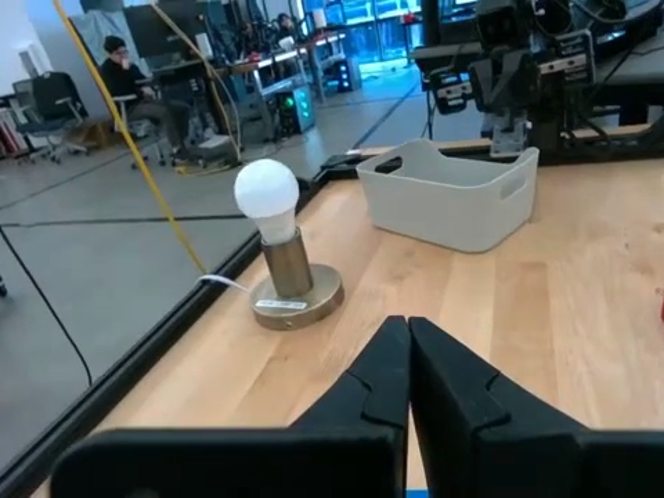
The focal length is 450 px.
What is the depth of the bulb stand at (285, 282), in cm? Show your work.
True span ≈ 9.1 cm
Opposite edges: (250, 294), (332, 268)
Span in the image = √((332 - 250)² + (294 - 268)²) = 86 px
Distance from the camera = focal length · true span / span in the image = 450 · 9.1 / 86 = 47.6 cm
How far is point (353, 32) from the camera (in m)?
4.991
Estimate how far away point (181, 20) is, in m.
3.629
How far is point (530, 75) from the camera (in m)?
0.491
